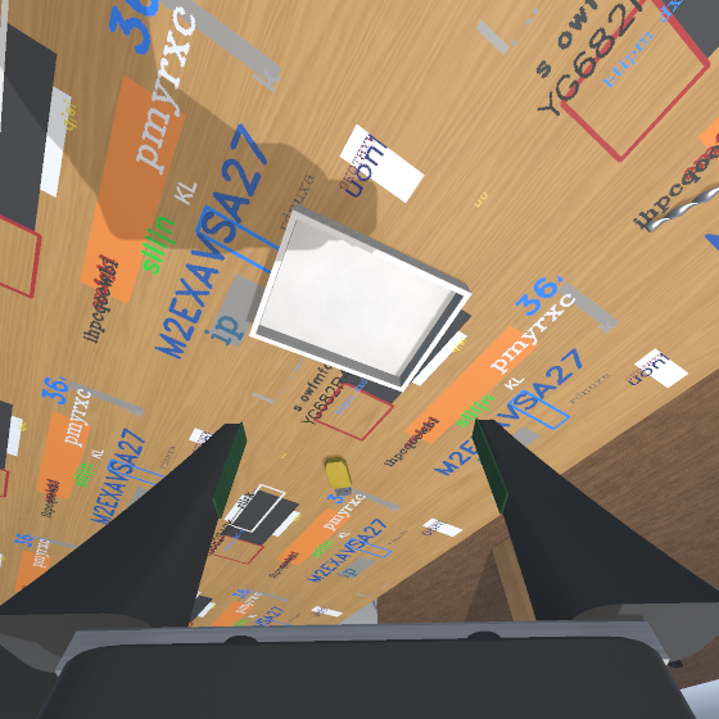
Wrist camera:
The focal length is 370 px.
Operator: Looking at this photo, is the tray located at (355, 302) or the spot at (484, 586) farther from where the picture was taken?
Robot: the spot at (484, 586)
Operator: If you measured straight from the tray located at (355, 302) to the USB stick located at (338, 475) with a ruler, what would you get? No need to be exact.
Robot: 6 inches
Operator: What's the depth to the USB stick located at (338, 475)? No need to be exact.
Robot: 11 inches
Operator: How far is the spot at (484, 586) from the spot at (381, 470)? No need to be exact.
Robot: 85 inches
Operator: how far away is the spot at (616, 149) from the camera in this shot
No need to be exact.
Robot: 7 inches
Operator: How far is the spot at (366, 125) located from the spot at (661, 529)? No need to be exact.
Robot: 88 inches
